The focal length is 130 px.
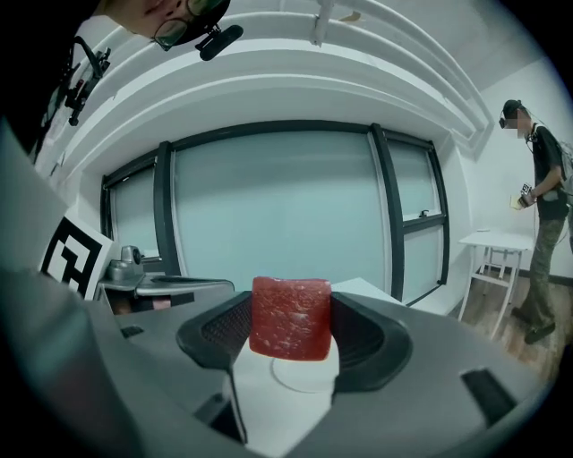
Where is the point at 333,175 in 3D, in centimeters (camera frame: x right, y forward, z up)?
(32.2, 90.9, 37.7)

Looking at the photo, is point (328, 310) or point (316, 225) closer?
point (328, 310)

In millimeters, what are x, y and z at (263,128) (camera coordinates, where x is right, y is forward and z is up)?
(-170, 804, 690)

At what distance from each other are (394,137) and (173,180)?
181.7 cm

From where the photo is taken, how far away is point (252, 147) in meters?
0.844

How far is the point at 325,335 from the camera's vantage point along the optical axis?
0.083m

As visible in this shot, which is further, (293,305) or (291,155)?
(291,155)

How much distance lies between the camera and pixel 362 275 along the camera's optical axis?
3.158ft

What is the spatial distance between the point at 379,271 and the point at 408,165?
1.050 m

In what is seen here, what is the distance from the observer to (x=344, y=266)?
37.02 inches

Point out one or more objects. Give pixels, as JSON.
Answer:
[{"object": "person", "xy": [542, 224]}, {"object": "empty white plate", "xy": [305, 377]}]

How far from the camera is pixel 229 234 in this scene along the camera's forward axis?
0.849 metres

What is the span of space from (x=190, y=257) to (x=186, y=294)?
0.947 m

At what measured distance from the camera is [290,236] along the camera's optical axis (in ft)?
2.919

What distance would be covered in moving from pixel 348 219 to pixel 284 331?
96.3cm

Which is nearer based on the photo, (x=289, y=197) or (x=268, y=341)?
(x=268, y=341)

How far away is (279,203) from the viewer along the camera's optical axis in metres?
0.876

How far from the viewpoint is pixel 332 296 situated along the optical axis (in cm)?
8.9
